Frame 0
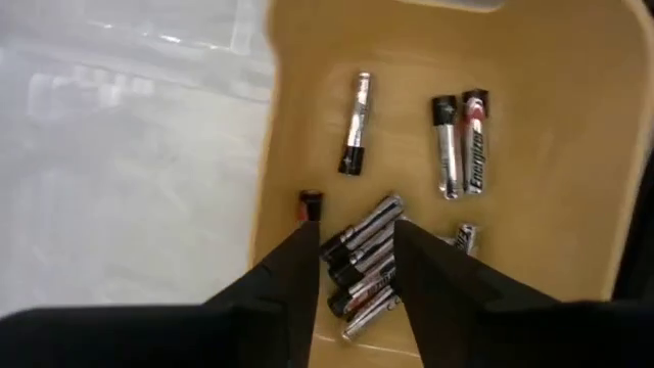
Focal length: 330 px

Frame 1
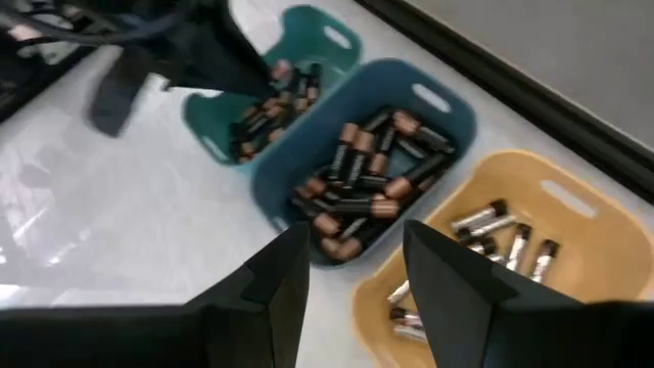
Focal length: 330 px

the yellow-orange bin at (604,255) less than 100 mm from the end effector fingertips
nope
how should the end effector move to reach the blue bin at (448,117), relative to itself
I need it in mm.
right 80 mm, up 15 mm and forward 150 mm
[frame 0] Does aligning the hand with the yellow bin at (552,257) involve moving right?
yep
